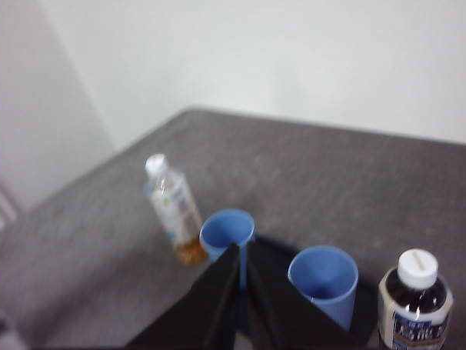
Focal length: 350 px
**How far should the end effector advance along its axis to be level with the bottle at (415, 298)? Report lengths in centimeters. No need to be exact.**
about 15 cm

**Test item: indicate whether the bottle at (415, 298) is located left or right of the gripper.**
right

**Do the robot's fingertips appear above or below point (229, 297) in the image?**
above

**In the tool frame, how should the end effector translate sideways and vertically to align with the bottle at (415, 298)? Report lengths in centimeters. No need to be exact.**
right 16 cm, down 15 cm

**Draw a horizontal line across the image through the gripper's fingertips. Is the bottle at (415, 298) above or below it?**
below

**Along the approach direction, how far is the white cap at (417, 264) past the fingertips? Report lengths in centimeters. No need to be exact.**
about 15 cm

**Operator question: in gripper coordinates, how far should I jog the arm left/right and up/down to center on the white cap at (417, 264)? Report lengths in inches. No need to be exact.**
right 6 in, down 5 in

